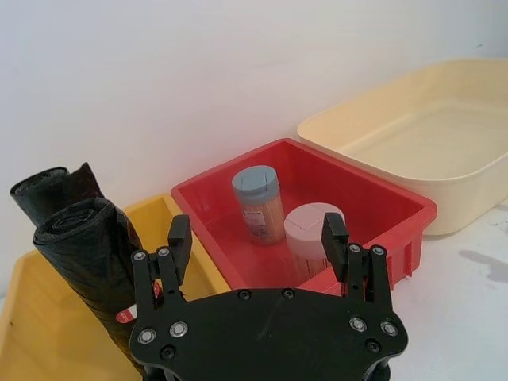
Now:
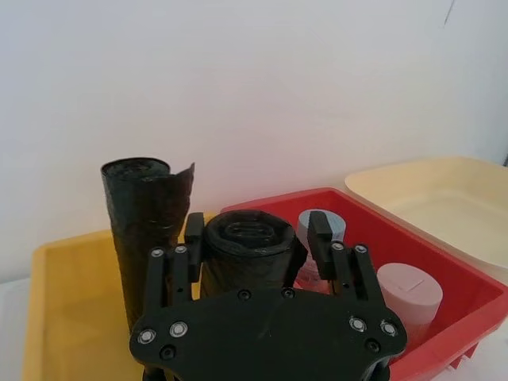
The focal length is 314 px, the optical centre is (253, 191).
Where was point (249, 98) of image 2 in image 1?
[170, 78]
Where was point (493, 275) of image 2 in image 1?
[426, 189]
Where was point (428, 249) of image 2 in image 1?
[364, 179]
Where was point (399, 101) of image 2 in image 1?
[346, 26]
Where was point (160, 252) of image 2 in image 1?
on the gripper
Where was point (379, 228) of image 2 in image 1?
[326, 168]
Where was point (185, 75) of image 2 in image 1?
[97, 77]
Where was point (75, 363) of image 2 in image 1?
[65, 341]
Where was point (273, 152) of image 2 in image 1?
[216, 120]
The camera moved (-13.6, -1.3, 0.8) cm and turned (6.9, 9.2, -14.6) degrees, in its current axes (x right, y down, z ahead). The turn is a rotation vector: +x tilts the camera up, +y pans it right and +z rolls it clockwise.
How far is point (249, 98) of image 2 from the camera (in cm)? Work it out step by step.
In image 1: (170, 78)
Lens distortion: small
Without the rotation = (170, 78) rotated by (-6.9, -9.2, 14.6) degrees = (146, 91)
Shift in x = 146 − 249 = -103 px
Pixels from centre = 146 − 253 = -107 px
Depth = (focal length × move right − pixels from centre × move ahead) ÷ shift = (314 × (-13.6) − (-107) × 0.8) ÷ (-103) = (-4270.4 − (-85.6)) ÷ (-103) = -4184.8 ÷ (-103) = 40.6 cm
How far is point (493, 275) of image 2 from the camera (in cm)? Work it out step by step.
In image 1: (426, 189)
Lens distortion: small
Without the rotation = (426, 189) rotated by (-6.9, -9.2, 14.6) degrees = (358, 261)
Shift in x = 358 − 493 = -135 px
Pixels from centre = 358 − 253 = 105 px
Depth = (focal length × move right − pixels from centre × move ahead) ÷ shift = (314 × (-13.6) − 105 × 0.8) ÷ (-135) = (-4270.4 − 84) ÷ (-135) = -4354.4 ÷ (-135) = 32.3 cm
